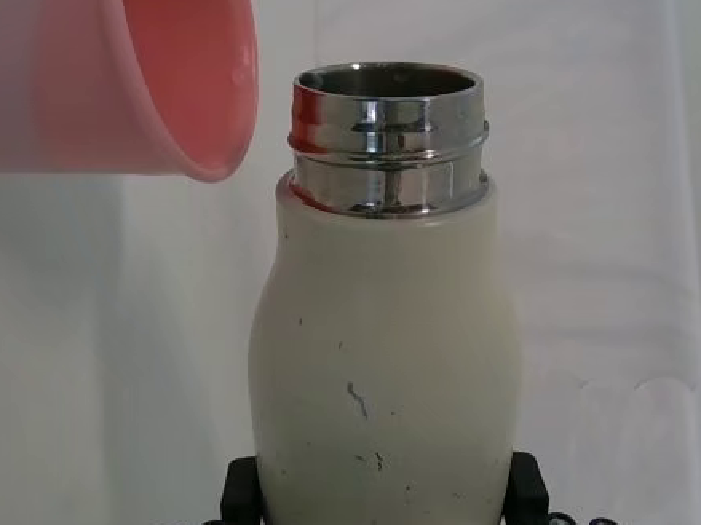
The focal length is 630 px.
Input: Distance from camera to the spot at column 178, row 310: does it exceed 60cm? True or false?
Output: false
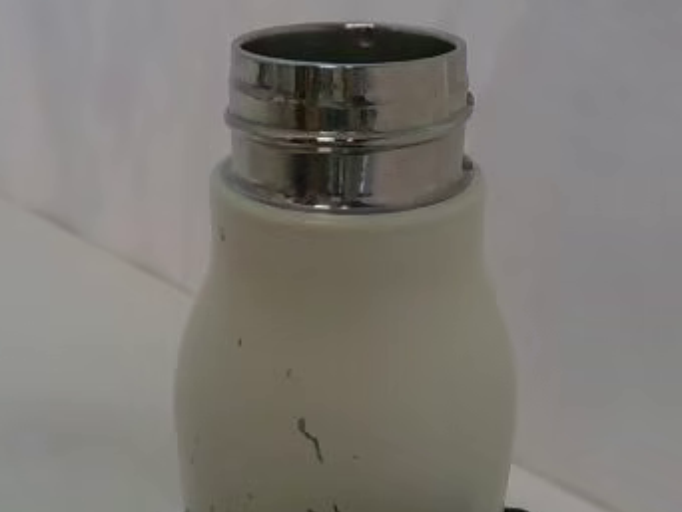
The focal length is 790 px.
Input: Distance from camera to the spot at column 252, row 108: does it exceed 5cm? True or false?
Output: true
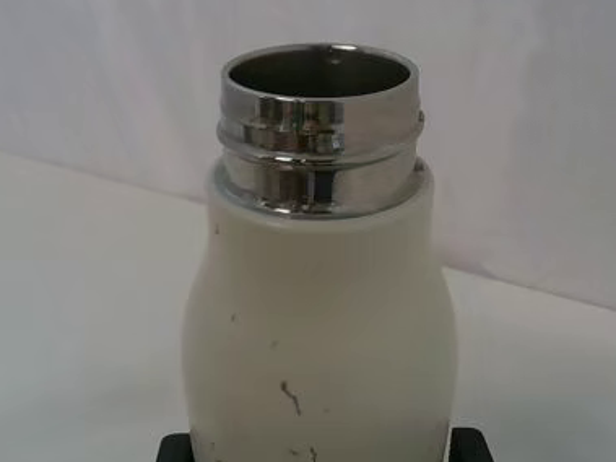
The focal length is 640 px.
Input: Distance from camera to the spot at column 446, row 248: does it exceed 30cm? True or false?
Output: true
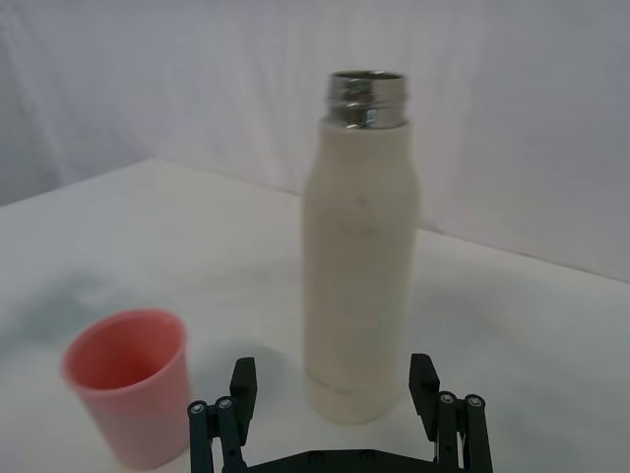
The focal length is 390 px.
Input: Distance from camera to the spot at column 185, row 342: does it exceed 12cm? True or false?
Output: true
